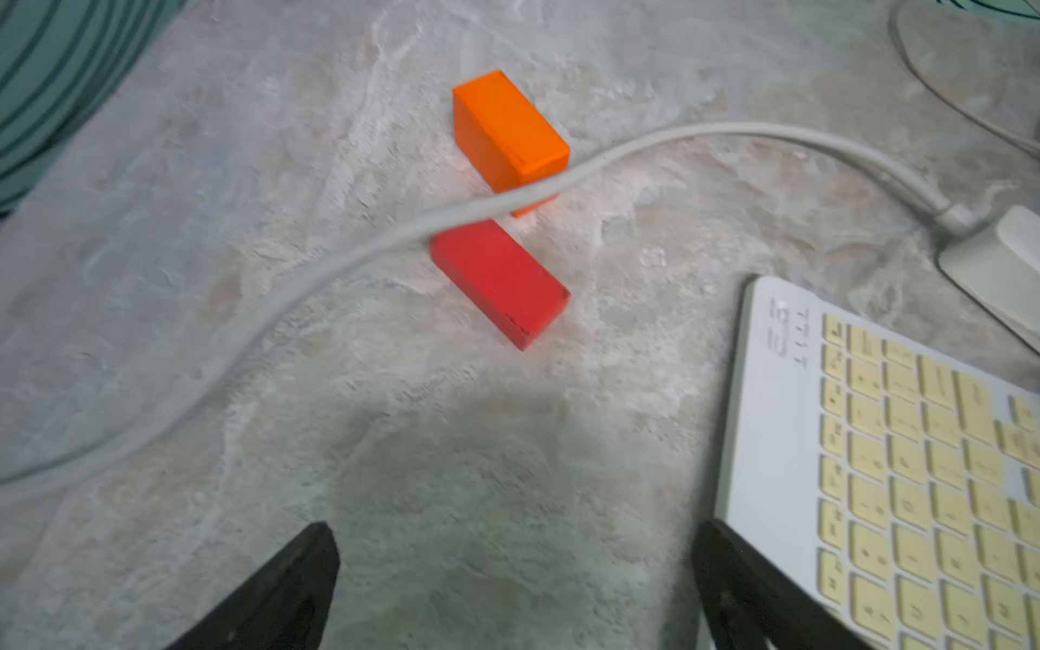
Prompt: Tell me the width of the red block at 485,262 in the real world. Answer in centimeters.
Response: 3.1cm.

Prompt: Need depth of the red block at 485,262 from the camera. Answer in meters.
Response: 0.161m.

